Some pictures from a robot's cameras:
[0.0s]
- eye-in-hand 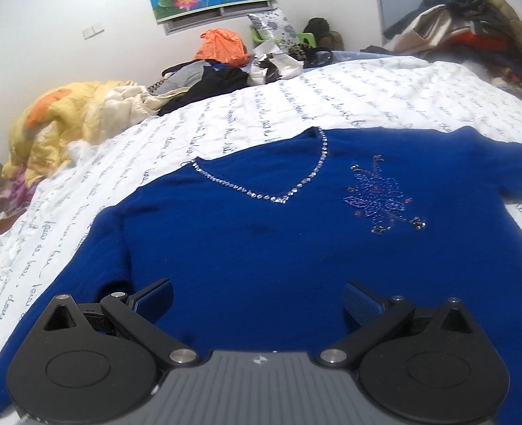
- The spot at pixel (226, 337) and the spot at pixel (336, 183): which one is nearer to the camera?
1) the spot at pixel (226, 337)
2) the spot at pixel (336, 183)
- 1
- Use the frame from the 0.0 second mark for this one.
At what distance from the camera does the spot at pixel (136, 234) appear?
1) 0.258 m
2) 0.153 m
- 1
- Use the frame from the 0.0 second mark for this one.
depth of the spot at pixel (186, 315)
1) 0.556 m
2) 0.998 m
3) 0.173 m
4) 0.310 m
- 3
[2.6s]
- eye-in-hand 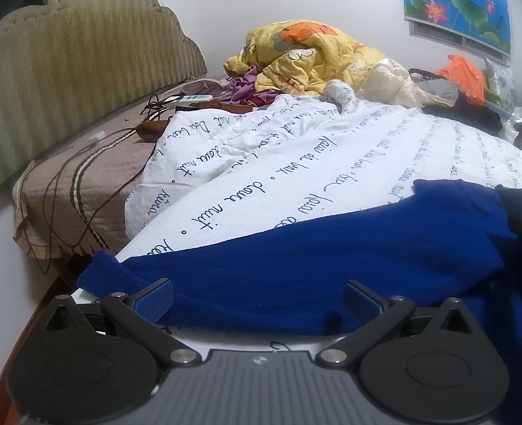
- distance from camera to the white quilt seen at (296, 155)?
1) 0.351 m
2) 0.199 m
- 1
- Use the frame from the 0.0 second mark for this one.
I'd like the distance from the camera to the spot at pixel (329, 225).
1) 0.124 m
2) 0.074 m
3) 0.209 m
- 3
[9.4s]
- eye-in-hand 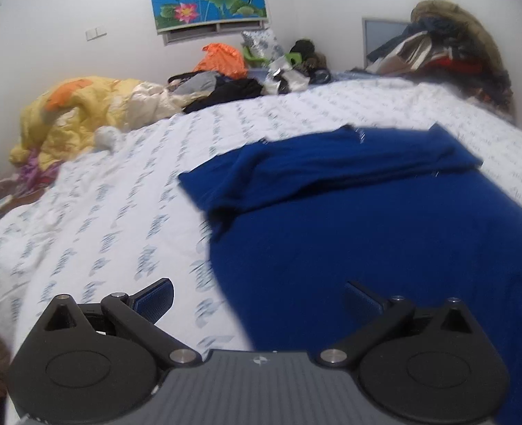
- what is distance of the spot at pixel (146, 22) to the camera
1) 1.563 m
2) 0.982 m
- 1
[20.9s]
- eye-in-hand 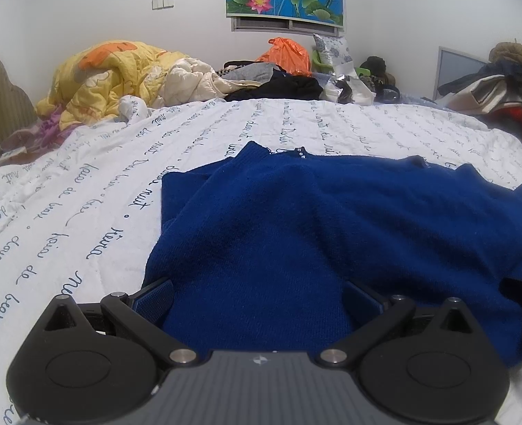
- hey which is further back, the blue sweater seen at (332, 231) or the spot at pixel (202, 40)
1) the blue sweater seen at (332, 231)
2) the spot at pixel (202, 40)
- 2
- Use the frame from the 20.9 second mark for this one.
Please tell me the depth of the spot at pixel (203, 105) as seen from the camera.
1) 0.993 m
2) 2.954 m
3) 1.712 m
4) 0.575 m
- 4
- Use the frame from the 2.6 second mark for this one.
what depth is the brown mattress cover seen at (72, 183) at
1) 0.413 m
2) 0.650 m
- 1
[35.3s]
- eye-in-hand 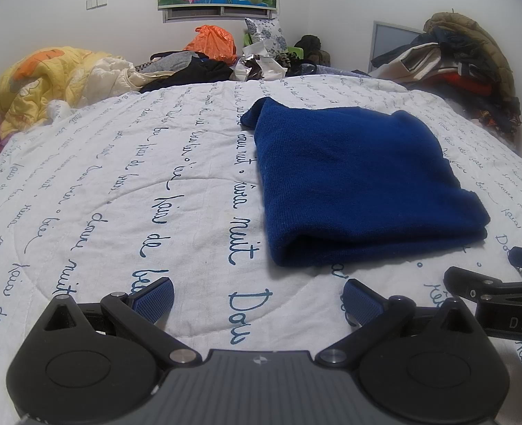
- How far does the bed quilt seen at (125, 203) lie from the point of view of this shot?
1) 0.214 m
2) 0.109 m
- 1
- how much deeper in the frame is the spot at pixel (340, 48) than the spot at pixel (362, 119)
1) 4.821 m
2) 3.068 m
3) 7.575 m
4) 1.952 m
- 4
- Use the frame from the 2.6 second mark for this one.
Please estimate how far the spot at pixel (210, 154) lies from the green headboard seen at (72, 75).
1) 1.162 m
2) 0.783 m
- 2
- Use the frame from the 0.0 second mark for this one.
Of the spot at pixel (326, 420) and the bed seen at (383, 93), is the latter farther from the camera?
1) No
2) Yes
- 2
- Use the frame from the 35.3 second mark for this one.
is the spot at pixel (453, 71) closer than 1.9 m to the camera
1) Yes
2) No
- 1
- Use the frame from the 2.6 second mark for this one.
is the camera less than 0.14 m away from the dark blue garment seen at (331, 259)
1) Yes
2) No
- 2
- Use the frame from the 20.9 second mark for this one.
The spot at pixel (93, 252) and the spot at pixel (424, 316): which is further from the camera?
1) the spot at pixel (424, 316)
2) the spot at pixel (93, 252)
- 2
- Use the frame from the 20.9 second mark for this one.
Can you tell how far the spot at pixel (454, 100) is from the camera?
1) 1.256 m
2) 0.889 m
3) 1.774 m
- 1
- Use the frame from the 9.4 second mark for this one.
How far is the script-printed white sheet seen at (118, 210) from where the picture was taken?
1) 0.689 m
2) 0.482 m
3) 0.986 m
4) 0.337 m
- 4
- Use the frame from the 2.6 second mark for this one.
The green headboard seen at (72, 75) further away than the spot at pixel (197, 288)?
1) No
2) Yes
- 2
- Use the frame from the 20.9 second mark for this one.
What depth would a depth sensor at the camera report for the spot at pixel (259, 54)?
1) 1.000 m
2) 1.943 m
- 2
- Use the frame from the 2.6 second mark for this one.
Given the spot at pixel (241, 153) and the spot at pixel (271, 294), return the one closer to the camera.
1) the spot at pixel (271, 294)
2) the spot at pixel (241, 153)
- 1
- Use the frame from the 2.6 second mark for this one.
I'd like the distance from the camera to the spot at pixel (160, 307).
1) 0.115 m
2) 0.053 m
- 1
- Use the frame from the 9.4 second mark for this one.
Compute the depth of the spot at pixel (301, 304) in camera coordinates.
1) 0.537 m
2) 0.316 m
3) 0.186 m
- 3
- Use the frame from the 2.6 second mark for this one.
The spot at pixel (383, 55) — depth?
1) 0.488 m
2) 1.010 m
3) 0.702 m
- 3
